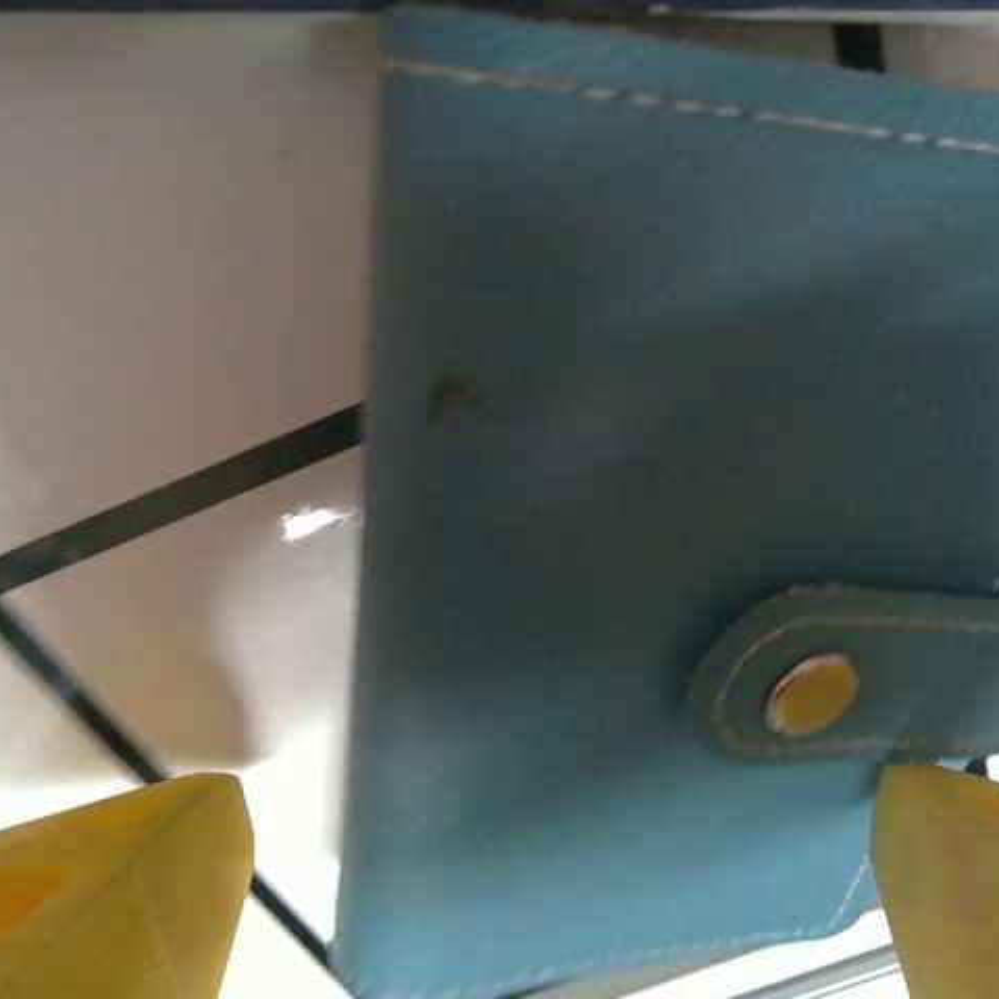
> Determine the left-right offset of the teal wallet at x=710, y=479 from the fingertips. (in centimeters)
Should be 1.3 cm right.
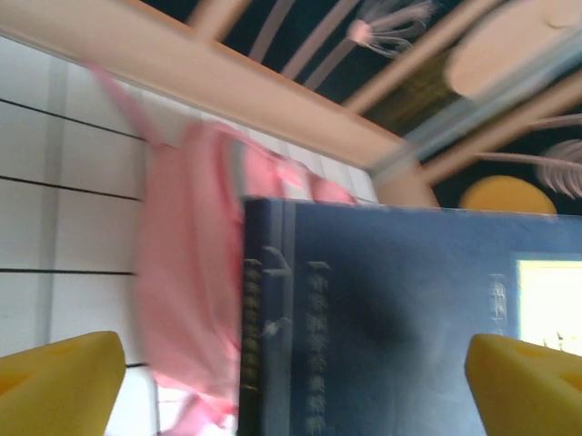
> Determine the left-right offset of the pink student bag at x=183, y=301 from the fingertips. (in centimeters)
Should be 10.3 cm left.
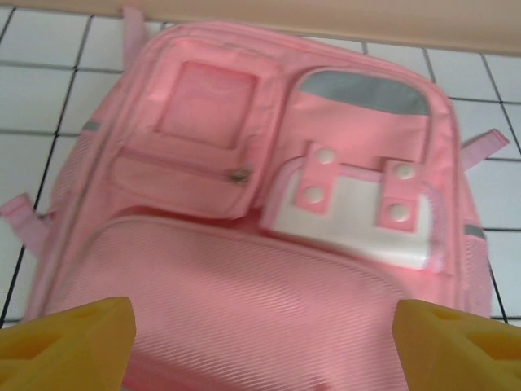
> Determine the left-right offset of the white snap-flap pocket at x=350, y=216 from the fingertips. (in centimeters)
Should be 6.1 cm right.
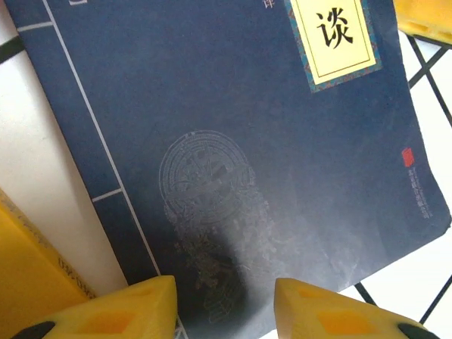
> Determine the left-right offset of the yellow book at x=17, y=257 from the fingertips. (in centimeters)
Should be 5.4 cm left.
